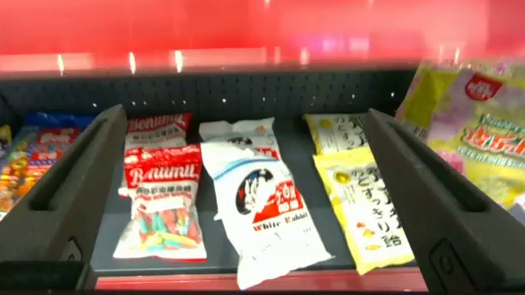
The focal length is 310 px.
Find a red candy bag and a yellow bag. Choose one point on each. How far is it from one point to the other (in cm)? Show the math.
Red candy bag: pixel (162, 233), depth ≈ 38.5 cm
Yellow bag: pixel (348, 171), depth ≈ 44.4 cm
Difference in the image plane ≈ 26.5 cm
Depth difference = 44.4 − 38.5 = 5.9 cm
Straight-line distance = √(difference in the image plane² + depth difference²) = √(26.5² + 5.9²) = 27.1 cm
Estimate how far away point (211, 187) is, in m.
0.442
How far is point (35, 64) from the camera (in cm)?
11.4
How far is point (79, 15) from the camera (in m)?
0.107
